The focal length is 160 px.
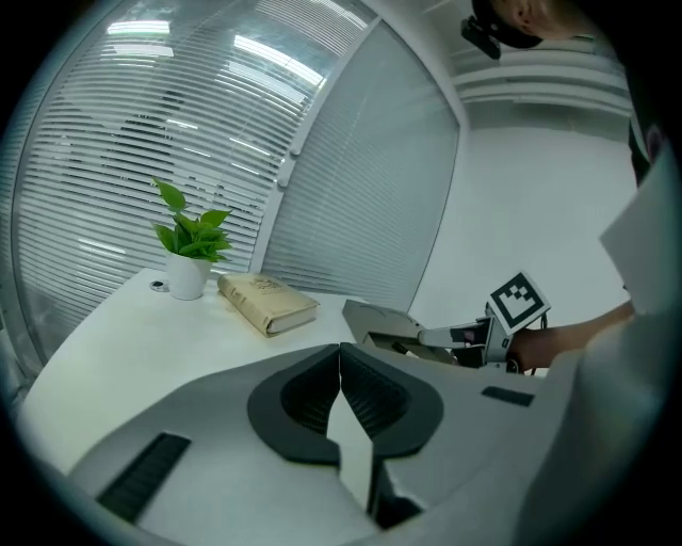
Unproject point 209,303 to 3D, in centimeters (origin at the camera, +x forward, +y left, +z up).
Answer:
(28.6, 28.2, -7.2)

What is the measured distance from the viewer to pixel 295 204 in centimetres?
49.1

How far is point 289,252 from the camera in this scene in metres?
0.528

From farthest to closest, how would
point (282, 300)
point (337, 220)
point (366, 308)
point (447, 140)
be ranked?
point (447, 140) > point (337, 220) > point (366, 308) > point (282, 300)

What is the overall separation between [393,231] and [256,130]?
720 mm

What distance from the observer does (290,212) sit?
49.0 cm

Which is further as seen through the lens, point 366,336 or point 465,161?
point 465,161

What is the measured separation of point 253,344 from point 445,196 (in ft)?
4.679

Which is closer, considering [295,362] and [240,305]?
[295,362]

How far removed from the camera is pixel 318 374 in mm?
79

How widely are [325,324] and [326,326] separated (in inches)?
0.45

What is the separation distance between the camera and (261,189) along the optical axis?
41.2 cm

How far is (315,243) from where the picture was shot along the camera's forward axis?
1.888 feet

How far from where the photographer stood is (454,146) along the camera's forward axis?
3.145 feet

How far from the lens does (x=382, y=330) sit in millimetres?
356

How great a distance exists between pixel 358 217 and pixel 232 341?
23.56 inches

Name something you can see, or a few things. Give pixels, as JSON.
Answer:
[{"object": "plant pot", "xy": [188, 279]}, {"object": "worktop", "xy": [129, 351]}]

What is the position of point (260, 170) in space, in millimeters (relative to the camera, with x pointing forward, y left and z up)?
(392, 230, 289)
